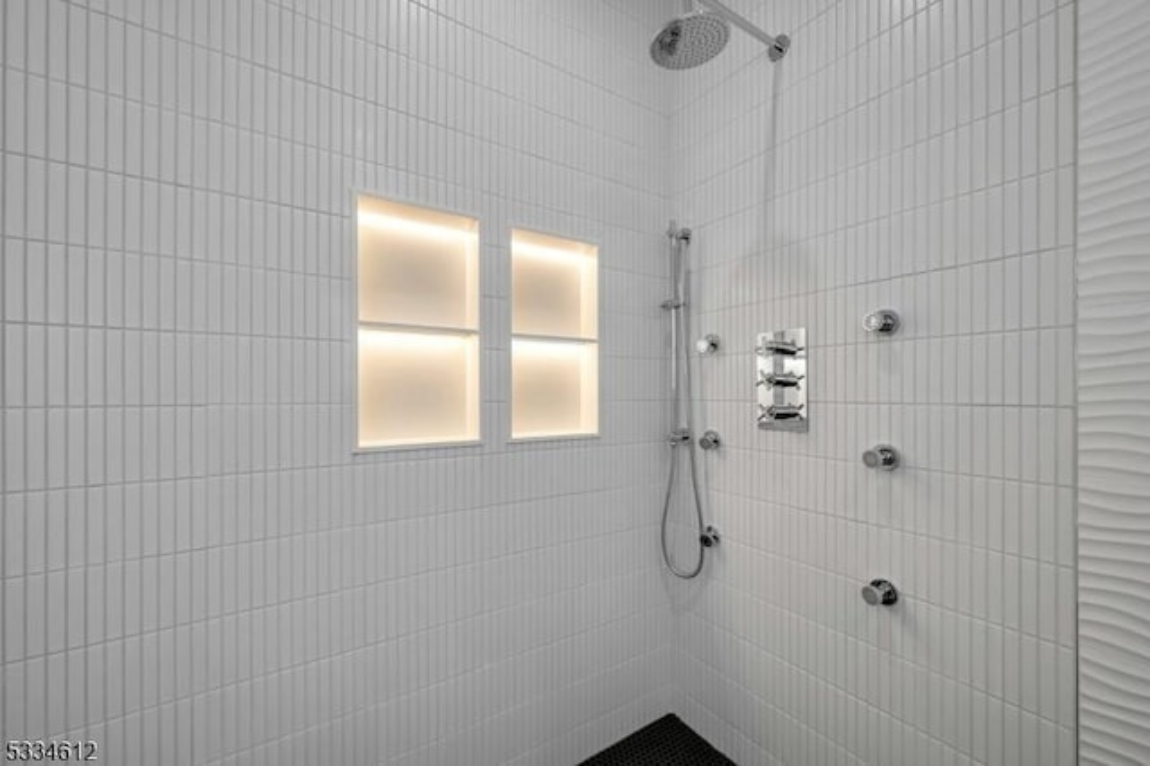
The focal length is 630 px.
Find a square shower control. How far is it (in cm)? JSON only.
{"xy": [782, 380], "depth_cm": 177.7}
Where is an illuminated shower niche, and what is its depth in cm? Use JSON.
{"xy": [417, 326], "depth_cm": 171.4}
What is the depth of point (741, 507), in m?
1.939
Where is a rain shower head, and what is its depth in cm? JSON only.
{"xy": [690, 40], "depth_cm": 150.2}
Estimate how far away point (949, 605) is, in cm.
144.1
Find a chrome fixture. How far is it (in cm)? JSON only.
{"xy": [681, 401], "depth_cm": 214.1}
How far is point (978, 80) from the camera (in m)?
1.385
